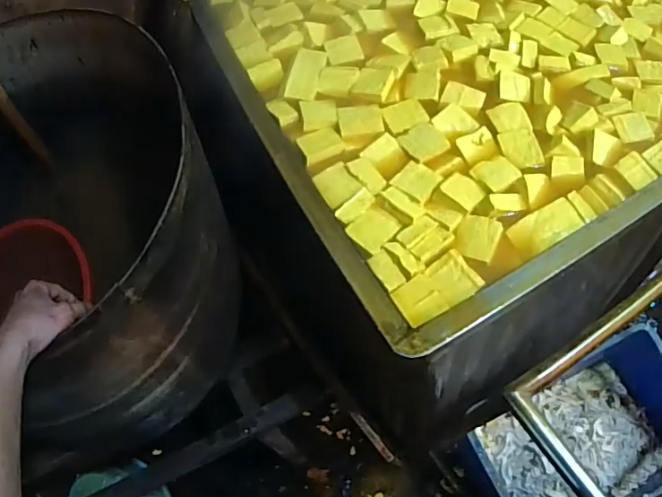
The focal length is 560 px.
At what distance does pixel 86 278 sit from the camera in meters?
0.767

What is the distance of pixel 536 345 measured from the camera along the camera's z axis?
0.967 m

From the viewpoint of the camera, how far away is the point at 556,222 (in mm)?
629

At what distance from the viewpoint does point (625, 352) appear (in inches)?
43.22

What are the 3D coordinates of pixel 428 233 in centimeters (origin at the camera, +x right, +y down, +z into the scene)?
(11.5, -1.7, 64.2)

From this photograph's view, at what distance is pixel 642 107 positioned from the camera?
2.328 ft

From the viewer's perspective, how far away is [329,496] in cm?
131.0

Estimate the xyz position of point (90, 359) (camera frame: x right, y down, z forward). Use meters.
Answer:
(-0.266, 0.120, 0.553)

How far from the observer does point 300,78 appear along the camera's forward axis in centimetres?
78.5

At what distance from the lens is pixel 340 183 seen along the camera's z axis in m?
0.688

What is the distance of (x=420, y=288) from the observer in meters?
0.609

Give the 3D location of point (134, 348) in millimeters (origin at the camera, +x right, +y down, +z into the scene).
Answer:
(-229, 113, 599)
